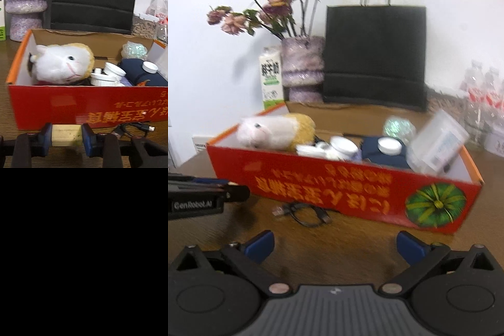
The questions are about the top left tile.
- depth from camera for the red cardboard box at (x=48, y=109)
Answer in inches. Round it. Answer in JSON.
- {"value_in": 7}
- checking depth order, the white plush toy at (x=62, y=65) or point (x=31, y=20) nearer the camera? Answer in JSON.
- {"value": "white plush toy at (x=62, y=65)"}
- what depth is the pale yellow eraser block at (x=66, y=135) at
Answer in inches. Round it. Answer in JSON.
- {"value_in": 5}
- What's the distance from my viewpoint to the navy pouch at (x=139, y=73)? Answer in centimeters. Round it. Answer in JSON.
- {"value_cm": 29}
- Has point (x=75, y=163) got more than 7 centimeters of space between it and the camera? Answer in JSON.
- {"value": true}
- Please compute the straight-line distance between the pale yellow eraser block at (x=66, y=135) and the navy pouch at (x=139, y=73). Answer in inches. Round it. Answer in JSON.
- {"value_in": 8}
